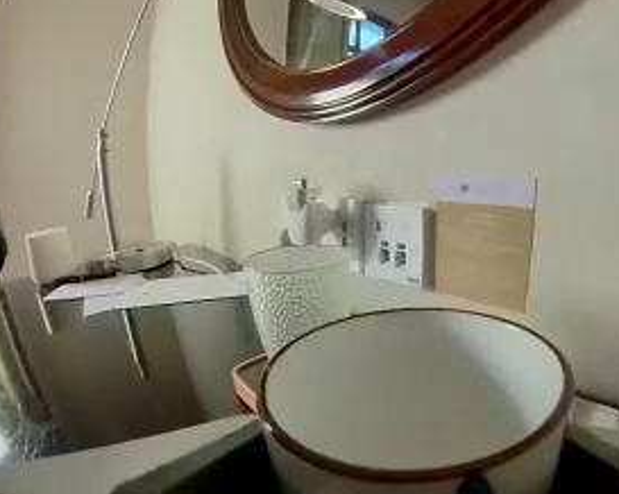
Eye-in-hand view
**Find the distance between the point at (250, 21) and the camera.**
581 millimeters

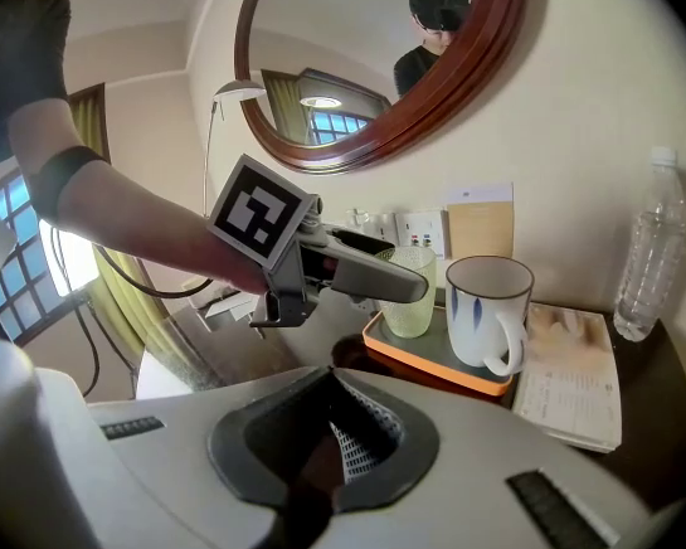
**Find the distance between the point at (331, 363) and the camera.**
245 millimeters

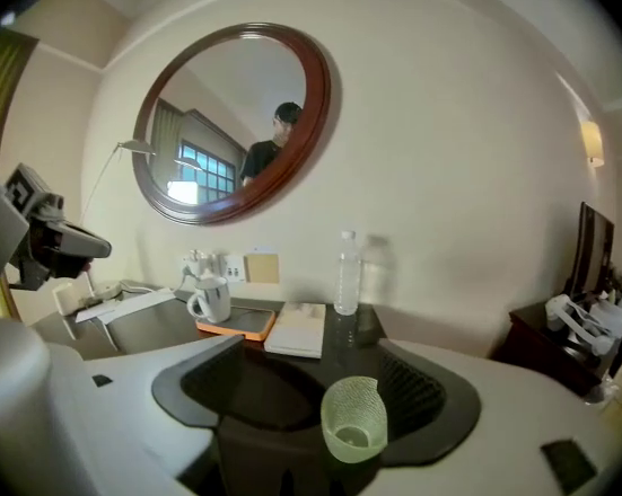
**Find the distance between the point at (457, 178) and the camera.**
409 millimeters

